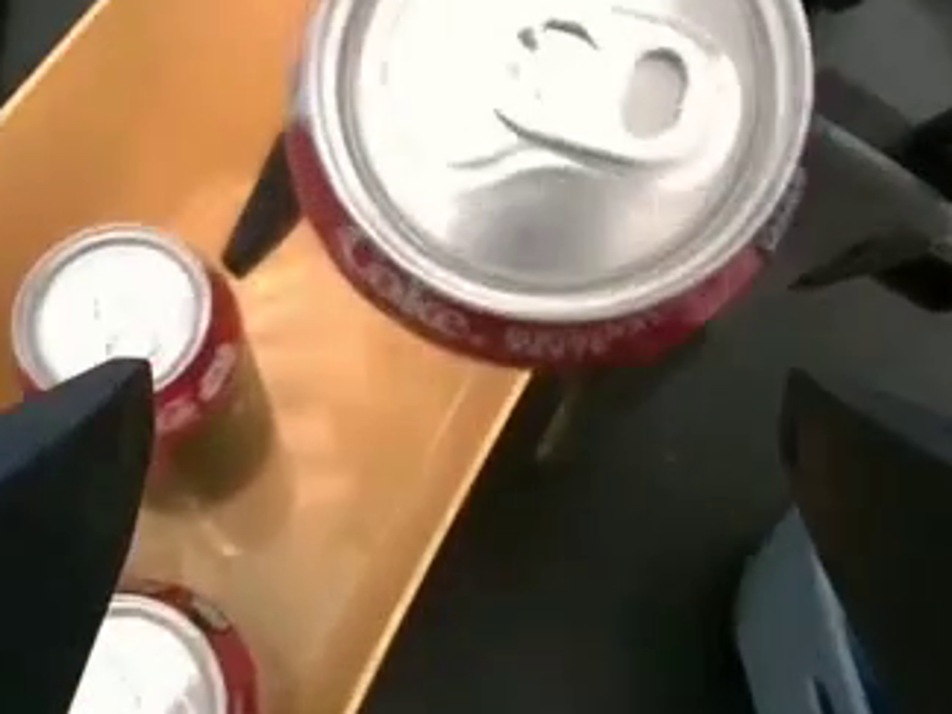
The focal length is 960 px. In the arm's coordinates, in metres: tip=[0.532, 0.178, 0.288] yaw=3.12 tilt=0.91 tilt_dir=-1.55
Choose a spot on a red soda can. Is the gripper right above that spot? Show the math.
Red soda can: pixel (553, 60)
Going straight down, the gripper lands at: (467, 703)
Error right in the picture ≈ 0.012 m
Error up in the picture ≈ 0.041 m
Picture right, in the arm's axes = (cos(yaw), sin(yaw)) = (cos(3.12), sin(3.12)) = (-1.000, 0.022)
Picture up, in the arm's axes = (-sin(yaw), cos(yaw)) = (-0.022, -1.000)
Move = error right · picture right + error up · picture up = 0.012 · (-1.000, 0.022) + 0.041 · (-0.022, -1.000) = (-0.013, -0.041) m
Goal = tip + move = (0.532, 0.178) + (-0.013, -0.041) = (0.519, 0.137) m
Distance to move = √((-0.013)² + (-0.041)²) = 0.043 m
Lined up (within 0.02 m)? 0.043 ≥ 0.02, so no
